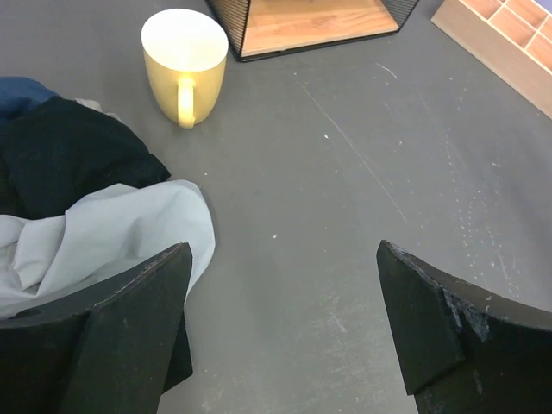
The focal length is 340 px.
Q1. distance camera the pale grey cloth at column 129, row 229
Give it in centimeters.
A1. 27.7 centimetres.

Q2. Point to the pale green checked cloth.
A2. I can't see the pale green checked cloth here.

